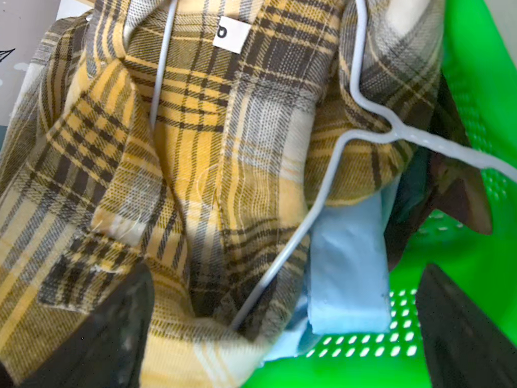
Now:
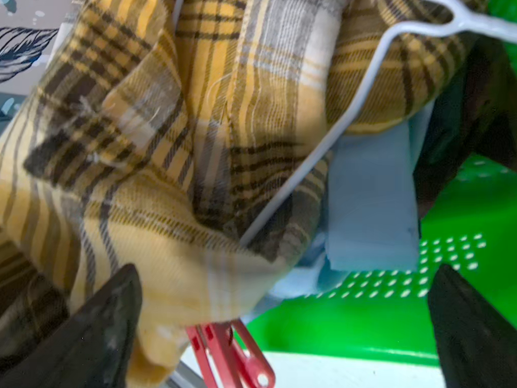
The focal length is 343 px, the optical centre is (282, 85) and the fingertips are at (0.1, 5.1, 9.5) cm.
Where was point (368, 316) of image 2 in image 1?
[344, 375]
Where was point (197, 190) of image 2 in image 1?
[194, 266]
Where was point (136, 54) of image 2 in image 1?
[122, 142]
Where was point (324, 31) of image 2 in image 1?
[299, 129]
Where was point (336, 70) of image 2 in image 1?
[313, 156]
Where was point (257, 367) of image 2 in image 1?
out of view
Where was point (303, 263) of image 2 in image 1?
[289, 327]
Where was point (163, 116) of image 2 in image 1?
[150, 209]
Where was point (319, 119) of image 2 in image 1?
[298, 206]
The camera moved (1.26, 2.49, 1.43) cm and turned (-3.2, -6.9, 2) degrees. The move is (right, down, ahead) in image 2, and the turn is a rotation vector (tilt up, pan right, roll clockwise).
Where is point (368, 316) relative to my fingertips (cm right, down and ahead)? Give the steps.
Match in image 1: (344, 375)
Lens distortion: small, but non-square pixels can throw off triangulation
Estimated depth ≈ 13.3 cm
Right of the camera ≈ 3.4 cm
Down from the camera ≈ 8.3 cm
Offset = (right, down, depth) - fingertips = (3.4, 8.3, 13.3) - (0.1, 5.1, 9.5) = (3.3, 3.2, 3.8) cm
Between the fingers? no
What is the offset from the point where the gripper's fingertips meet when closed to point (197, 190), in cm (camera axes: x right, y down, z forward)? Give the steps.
Match in image 1: (194, 266)
Lens distortion: small, but non-square pixels can throw off triangulation
Estimated depth ≈ 15.7 cm
Right of the camera ≈ -3.9 cm
Down from the camera ≈ 4.5 cm
Offset = (right, down, depth) - fingertips = (-3.9, 4.5, 15.7) - (0.1, 5.1, 9.5) = (-4.0, -0.6, 6.2) cm
Between the fingers? no
